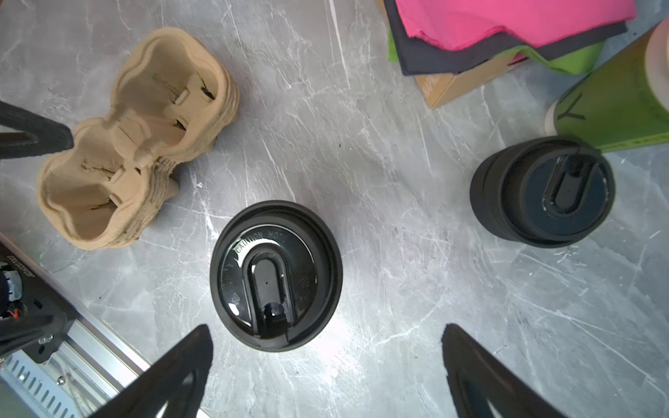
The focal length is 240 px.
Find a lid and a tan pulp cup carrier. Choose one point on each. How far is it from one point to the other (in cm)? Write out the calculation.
Lid: pixel (277, 258), depth ≈ 14.1 cm
Tan pulp cup carrier: pixel (105, 185), depth ≈ 26.3 cm
Offset in the image plane ≈ 22.3 cm
Depth offset = 26.3 − 14.1 = 12.2 cm
Total distance = √(offset in the image plane² + depth offset²) = √(22.3² + 12.2²) = 25.4 cm
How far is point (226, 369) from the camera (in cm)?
26.6
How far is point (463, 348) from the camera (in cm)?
8.0
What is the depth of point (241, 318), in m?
0.142
